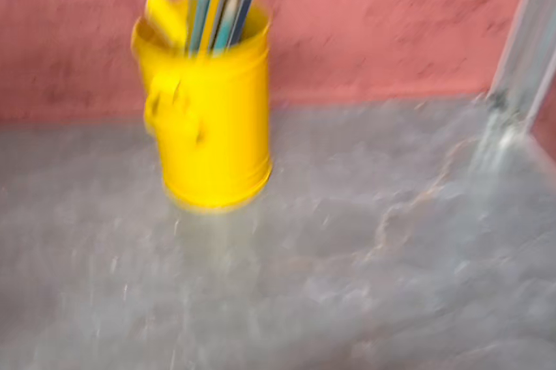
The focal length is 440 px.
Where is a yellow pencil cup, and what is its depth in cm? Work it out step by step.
Position in the image: (212, 111)
Endpoints: (144, 118), (268, 104)
Size in the image = √((268 − 144)² + (118 − 104)²) = 125 px
Physical size ≈ 8.6 cm
Depth = focal length × physical size ÷ size in the image = 440 × 8.6 ÷ 125 = 30.3 cm
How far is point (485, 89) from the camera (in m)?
0.473
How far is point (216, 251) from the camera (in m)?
0.311
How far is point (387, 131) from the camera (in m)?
0.393
